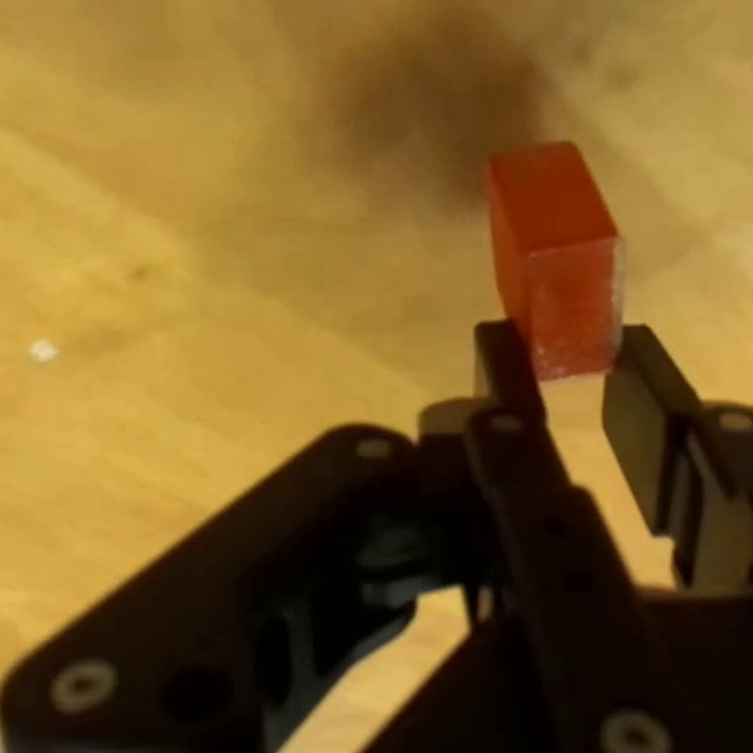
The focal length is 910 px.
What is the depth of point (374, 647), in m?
0.12
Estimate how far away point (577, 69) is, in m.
0.17
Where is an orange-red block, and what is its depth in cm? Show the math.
Location: (570, 295)
Opposite edges: (542, 143), (574, 375)
Apparent span = √((574 - 542)² + (375 - 143)²) = 234 px
True span ≈ 4.1 cm
Depth = focal length × true span / apparent span = 910 × 4.1 / 234 = 15.9 cm
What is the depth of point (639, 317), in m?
0.22
